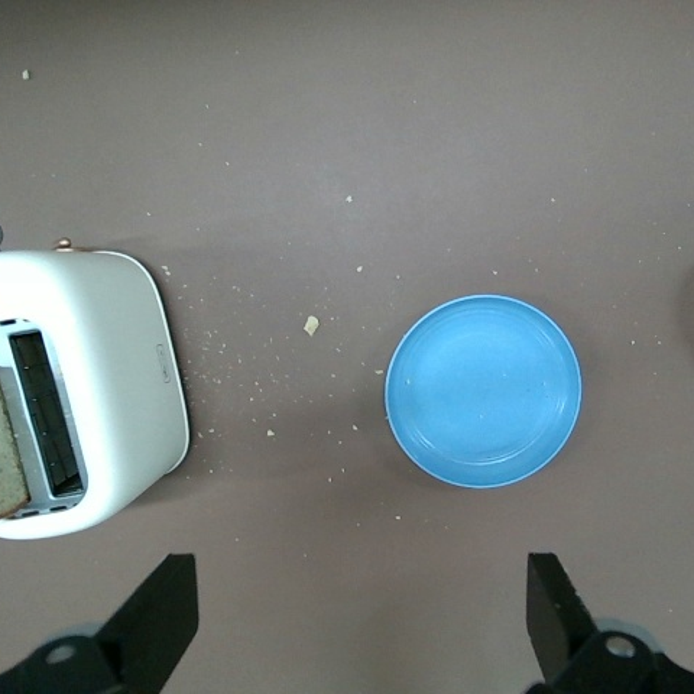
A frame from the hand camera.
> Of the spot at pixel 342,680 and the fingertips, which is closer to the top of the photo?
the fingertips
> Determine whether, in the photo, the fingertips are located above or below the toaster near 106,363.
below
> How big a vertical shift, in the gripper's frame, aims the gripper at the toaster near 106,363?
0.030m up
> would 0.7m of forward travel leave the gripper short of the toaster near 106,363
no
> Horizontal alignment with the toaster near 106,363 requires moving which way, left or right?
left
